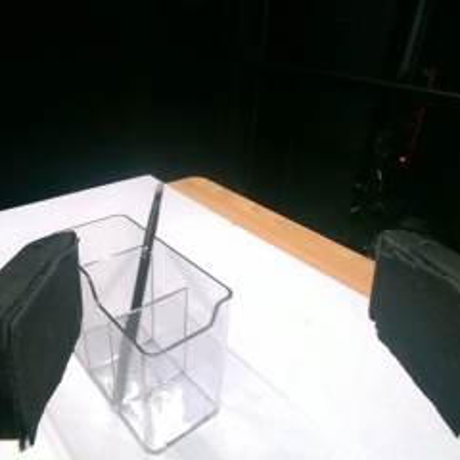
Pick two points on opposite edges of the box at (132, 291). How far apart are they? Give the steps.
True size ≈ 16.2 cm
Opposite edges: (87, 222), (212, 415)
Size in the image = √((212 - 87)² + (415 - 222)²) = 230 px
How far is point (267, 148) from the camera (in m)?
1.54
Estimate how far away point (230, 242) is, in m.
0.49
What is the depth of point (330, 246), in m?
0.53
